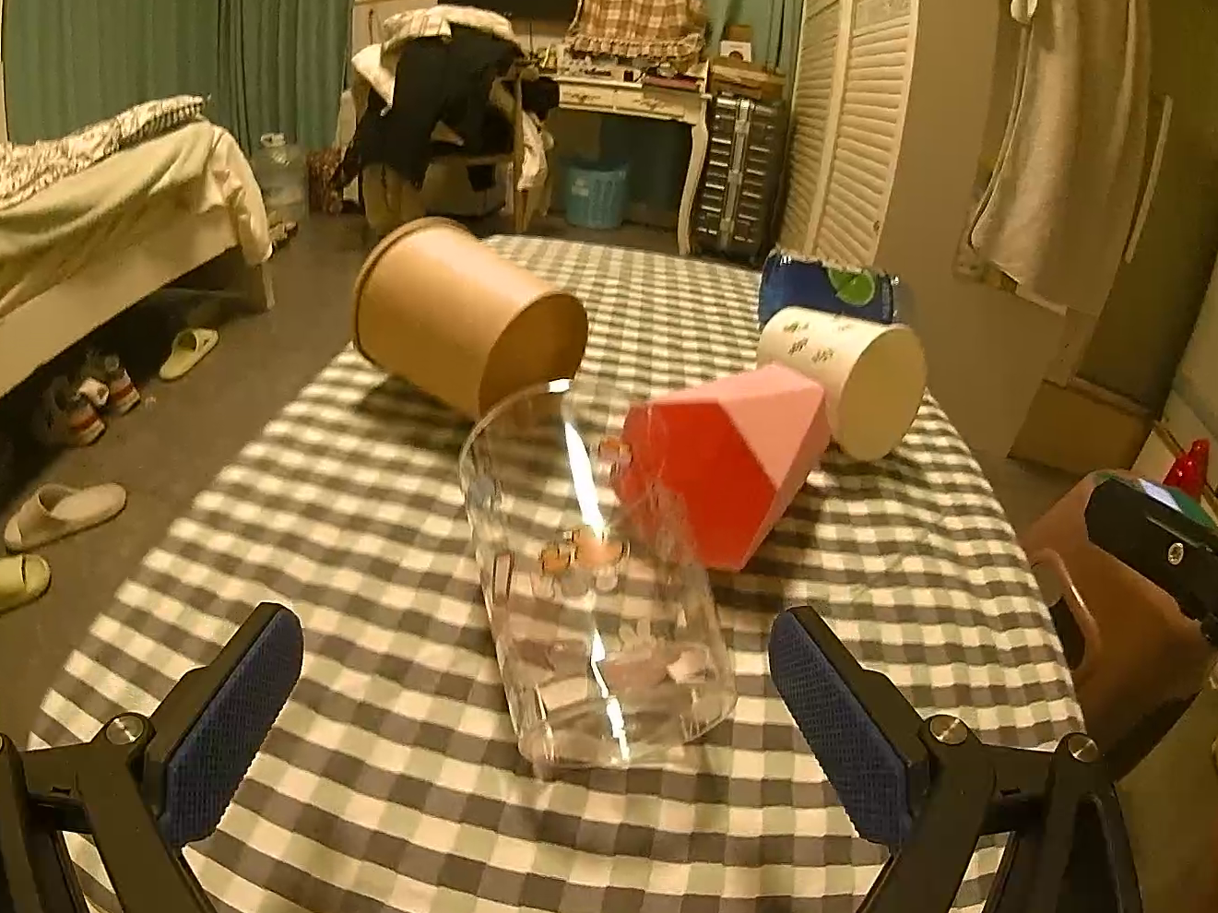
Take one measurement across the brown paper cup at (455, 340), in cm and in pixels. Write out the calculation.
True size ≈ 6.8 cm
Opposite edges: (425, 391), (505, 259)
Apparent size = √((505 - 425)² + (391 - 259)²) = 154 px
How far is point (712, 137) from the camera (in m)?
1.888
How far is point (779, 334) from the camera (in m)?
0.282
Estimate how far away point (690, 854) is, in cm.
11.4
